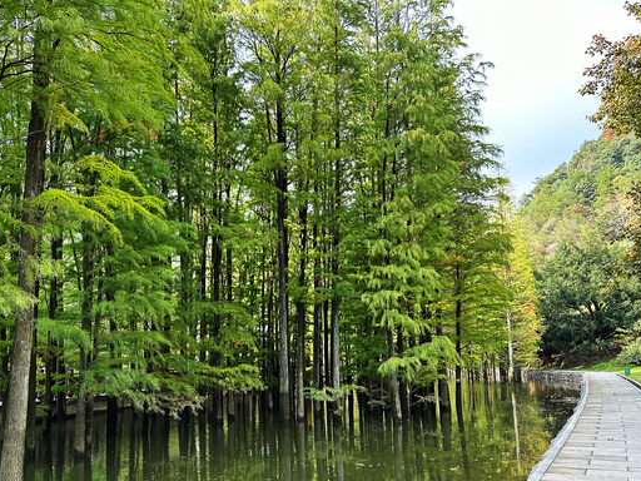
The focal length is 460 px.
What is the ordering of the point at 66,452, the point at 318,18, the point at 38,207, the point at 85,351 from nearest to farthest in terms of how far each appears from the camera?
the point at 38,207, the point at 85,351, the point at 66,452, the point at 318,18

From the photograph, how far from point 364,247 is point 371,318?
5.25m

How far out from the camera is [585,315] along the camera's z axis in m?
45.5

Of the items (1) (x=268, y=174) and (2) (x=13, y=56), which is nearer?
(2) (x=13, y=56)

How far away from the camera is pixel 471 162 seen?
19.9 metres

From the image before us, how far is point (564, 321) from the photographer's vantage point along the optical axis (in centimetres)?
4558

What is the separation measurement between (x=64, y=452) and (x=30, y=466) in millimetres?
2092

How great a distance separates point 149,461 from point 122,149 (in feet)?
30.4

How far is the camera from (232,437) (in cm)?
1566

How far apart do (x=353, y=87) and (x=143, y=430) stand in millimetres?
15214

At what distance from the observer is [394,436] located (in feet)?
47.7

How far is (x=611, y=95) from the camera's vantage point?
34.9 feet

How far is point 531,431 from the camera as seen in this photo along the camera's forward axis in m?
14.6

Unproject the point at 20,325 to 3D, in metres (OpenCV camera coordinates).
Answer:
(-4.91, 1.38, 7.28)

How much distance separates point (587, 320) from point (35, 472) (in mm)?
46684

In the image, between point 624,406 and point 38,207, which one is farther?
point 624,406

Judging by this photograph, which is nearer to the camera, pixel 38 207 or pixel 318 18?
pixel 38 207

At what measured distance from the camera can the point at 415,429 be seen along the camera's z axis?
1610 centimetres

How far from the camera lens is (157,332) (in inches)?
472

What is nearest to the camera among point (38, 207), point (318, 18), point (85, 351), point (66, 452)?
point (38, 207)

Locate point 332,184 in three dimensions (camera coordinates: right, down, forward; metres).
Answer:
(0.47, -2.26, 18.73)

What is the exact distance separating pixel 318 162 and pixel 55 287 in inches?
380

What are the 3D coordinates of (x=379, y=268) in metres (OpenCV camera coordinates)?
(1.95, 0.93, 15.36)
